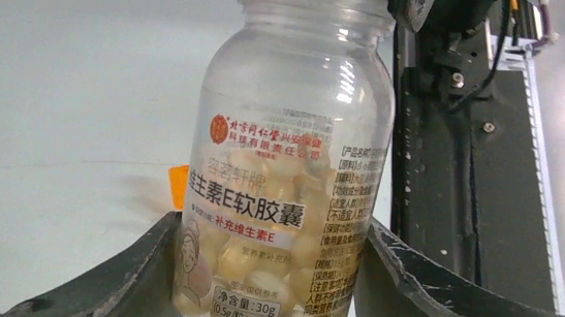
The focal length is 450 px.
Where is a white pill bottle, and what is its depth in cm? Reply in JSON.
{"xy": [294, 123], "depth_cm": 9.8}
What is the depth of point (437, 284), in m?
0.085
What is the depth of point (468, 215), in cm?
38.5
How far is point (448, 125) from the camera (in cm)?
41.9
